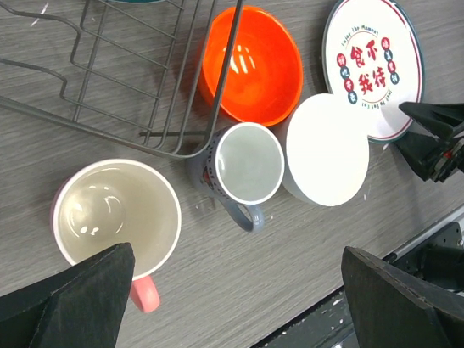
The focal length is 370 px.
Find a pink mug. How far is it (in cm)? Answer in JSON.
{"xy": [116, 204], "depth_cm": 33.4}
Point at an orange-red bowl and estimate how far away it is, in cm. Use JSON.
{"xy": [264, 84], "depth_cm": 37.9}
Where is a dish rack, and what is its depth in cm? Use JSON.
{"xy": [159, 135], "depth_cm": 35.1}
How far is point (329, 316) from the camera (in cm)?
47.8
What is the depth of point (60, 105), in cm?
31.1
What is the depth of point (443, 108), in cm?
47.4
